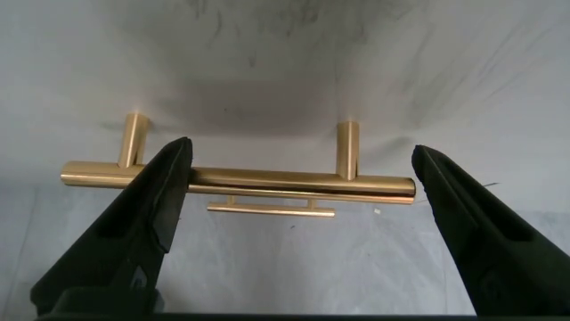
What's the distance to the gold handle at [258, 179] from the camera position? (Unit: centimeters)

13.0 cm, roughly.

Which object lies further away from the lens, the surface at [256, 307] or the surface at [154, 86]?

I'd go with the surface at [256, 307].

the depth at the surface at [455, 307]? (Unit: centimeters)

Maybe 47.1 cm.

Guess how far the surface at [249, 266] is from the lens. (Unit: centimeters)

Looks like 47.9 cm.

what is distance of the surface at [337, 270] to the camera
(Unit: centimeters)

It's roughly 47.3 cm from the lens.

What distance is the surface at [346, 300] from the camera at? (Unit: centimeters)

The depth is 46.7 cm.

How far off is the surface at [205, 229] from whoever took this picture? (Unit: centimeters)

Looks like 49.3 cm.

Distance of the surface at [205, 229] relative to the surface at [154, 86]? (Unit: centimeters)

Just about 40.3 cm.

